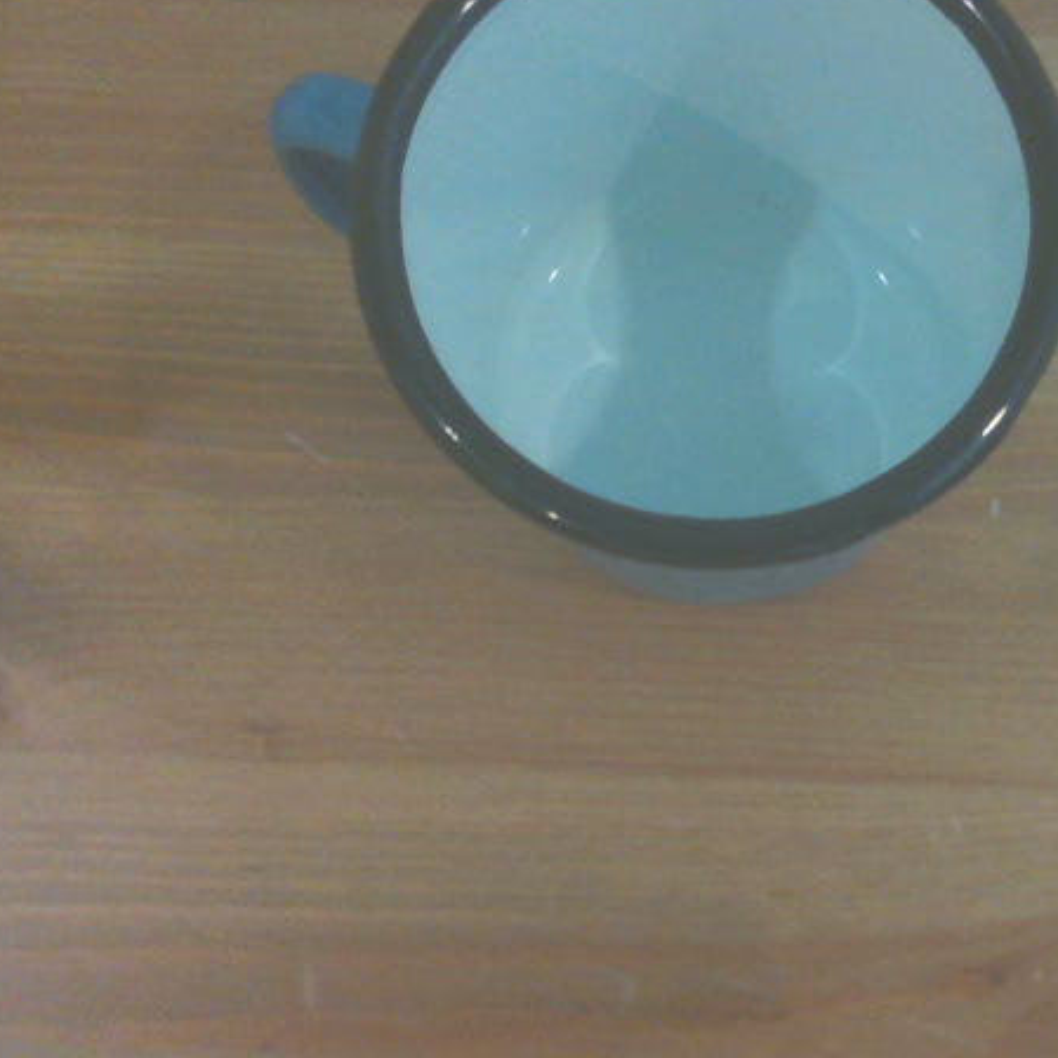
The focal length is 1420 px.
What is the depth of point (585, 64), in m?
0.206
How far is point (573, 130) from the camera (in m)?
0.220
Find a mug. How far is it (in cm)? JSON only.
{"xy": [703, 208], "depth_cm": 24.6}
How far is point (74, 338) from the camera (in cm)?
25.2
